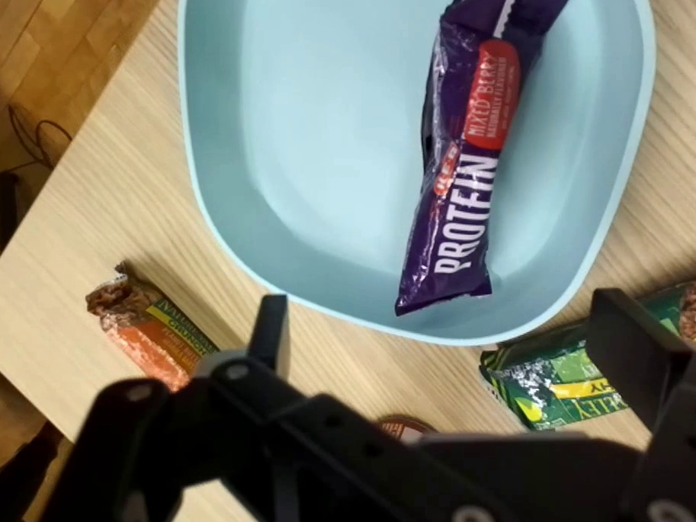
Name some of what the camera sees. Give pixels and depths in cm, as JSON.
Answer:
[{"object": "purple protein bar", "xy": [467, 158], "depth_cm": 20.4}, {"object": "green granola bar", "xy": [565, 379], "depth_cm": 25.5}, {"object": "blue plate", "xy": [223, 174], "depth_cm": 27.9}]

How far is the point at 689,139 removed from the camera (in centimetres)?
21.2

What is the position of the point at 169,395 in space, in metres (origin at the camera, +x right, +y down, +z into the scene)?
(-0.034, 0.026, 0.107)

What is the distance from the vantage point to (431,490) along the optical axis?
0.075 m

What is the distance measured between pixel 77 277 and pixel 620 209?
0.347 meters

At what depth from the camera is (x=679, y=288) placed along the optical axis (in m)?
0.228

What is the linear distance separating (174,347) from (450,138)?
222 mm

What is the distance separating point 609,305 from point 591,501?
7.7 centimetres

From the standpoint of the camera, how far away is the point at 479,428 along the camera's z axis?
32.1cm

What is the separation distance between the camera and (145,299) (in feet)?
1.142

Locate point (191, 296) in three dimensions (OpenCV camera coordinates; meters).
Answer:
(-0.101, 0.023, 0.358)

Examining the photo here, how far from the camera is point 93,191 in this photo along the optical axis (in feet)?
1.130

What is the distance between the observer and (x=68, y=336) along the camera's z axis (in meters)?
0.432

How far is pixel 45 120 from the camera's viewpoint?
4.481 feet

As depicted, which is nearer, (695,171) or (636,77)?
(636,77)

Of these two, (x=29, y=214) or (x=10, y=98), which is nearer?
(x=29, y=214)

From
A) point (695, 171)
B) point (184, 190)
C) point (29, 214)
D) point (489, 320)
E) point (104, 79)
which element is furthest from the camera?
point (104, 79)

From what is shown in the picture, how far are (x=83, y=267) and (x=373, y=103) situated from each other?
25.0cm
